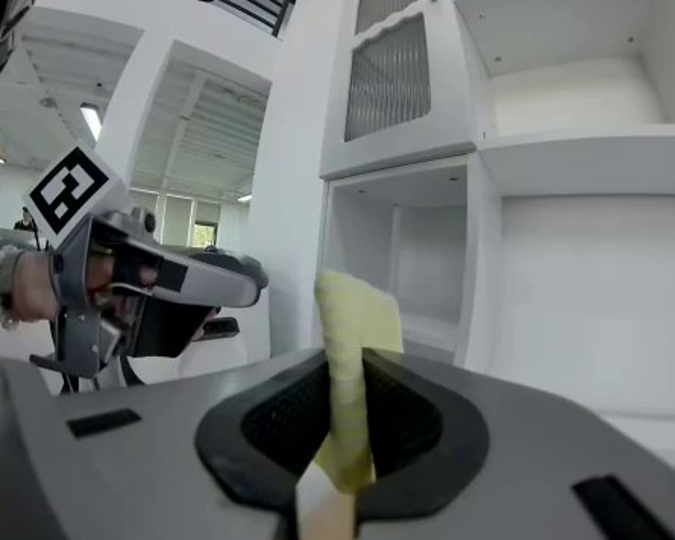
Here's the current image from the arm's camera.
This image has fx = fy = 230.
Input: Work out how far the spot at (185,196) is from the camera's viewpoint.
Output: around 510 centimeters
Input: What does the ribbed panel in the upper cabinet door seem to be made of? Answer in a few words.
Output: Ribbed glass or clear plastic
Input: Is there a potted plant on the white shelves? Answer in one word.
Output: No
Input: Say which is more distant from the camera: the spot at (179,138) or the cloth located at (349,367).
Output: the spot at (179,138)
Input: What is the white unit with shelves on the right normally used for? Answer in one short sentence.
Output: It is used for storing or displaying things.
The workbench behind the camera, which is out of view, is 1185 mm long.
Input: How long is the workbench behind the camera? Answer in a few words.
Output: 1185 mm
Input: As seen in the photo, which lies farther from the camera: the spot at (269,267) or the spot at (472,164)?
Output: the spot at (269,267)
